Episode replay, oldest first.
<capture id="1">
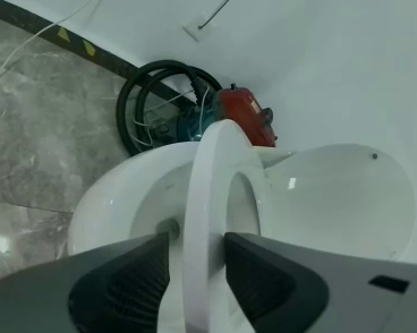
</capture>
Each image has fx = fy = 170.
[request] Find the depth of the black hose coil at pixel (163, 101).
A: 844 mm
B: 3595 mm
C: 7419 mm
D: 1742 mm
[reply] A
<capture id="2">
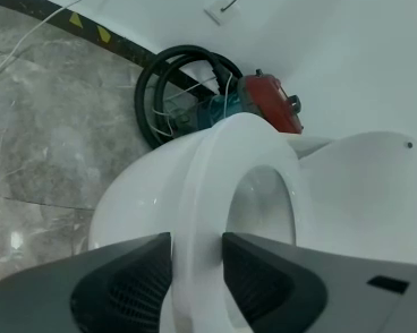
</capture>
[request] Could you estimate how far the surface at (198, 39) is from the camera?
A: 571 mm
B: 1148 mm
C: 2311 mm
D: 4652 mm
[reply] A
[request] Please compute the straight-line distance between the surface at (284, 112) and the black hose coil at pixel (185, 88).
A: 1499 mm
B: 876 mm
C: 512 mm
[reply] C
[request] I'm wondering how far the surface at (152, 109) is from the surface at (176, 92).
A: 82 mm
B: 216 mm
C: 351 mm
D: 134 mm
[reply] B
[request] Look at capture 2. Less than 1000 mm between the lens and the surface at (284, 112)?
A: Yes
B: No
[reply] A
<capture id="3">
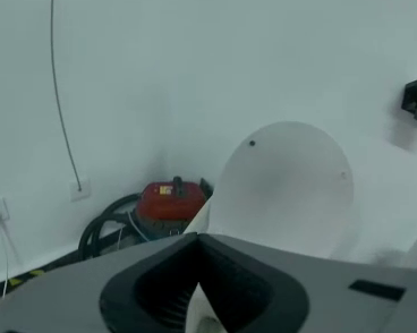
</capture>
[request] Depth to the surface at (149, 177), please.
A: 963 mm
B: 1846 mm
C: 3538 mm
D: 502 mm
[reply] A
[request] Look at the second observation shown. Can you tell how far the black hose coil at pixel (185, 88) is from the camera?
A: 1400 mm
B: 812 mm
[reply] B
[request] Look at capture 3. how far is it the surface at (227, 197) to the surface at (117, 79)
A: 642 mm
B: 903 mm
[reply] A
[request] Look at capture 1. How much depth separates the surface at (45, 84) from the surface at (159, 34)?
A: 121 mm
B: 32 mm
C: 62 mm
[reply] A
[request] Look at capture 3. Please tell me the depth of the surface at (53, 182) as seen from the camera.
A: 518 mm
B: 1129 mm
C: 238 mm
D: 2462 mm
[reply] A
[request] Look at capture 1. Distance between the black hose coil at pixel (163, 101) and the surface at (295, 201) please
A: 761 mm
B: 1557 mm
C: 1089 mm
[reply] A
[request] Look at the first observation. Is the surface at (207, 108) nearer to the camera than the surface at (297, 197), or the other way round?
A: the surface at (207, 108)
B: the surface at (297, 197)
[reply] B
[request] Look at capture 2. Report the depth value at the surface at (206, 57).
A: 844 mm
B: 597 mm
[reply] B
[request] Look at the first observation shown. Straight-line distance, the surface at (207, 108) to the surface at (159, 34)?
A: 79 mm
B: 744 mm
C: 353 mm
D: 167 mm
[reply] C
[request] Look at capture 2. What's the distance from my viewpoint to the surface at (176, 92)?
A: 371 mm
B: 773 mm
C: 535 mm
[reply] B
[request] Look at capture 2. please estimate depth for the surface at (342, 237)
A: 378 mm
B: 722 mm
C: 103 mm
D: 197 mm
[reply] A
